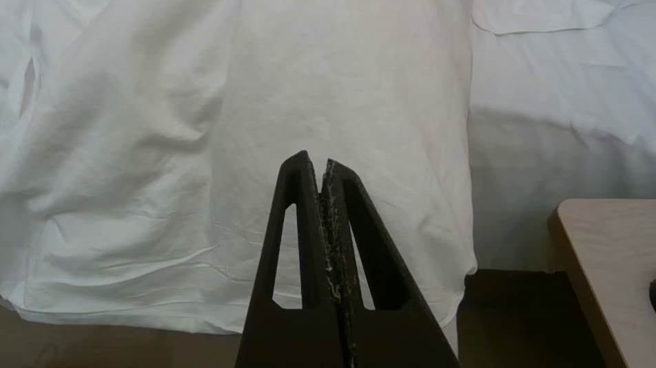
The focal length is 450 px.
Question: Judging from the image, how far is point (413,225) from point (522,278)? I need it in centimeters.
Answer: about 71 cm

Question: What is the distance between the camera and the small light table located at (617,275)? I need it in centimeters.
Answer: about 35 cm

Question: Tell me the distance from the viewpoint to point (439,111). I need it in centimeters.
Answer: about 28 cm

